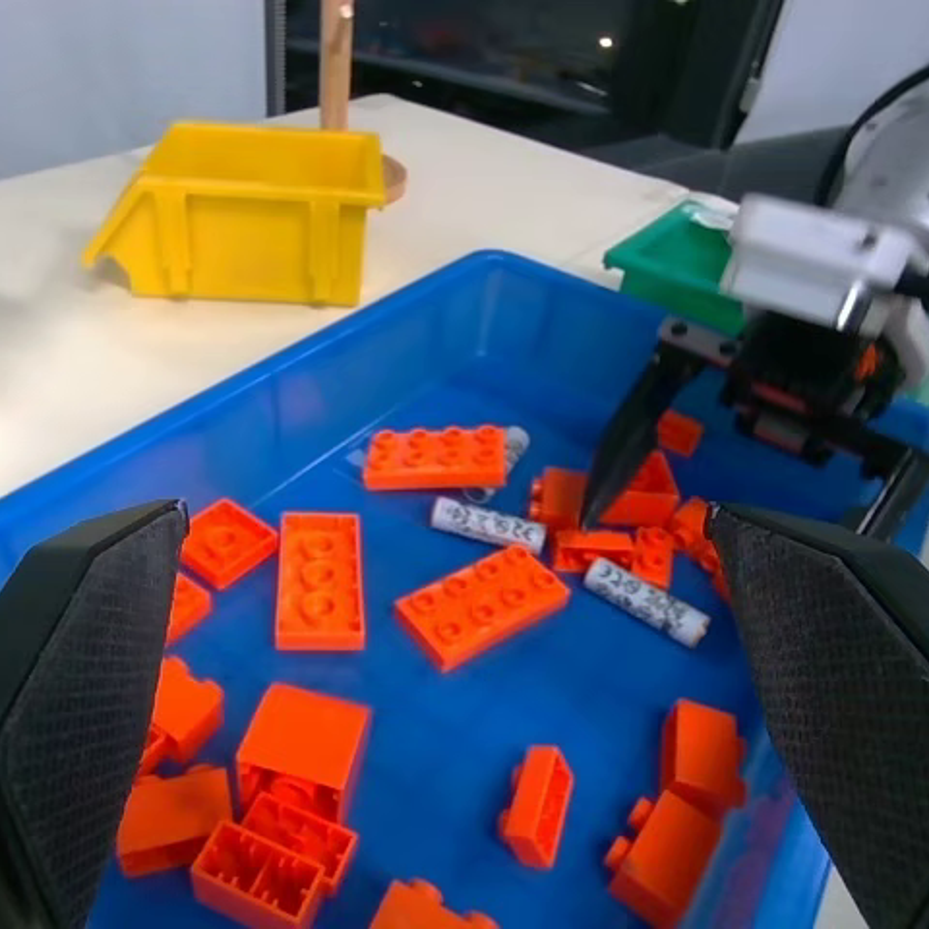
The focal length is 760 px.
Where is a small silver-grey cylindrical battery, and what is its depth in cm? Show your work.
Position in the image: (622, 589)
Opposite edges: (590, 569), (704, 635)
Size in the image = √((704 − 590)² + (635 − 569)²) = 132 px
Real size ≈ 4.6 cm
Depth = focal length × real size / size in the image = 760 × 4.6 / 132 = 26.5 cm
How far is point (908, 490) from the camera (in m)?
0.24
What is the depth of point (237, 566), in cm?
27.8
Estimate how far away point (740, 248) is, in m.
0.21
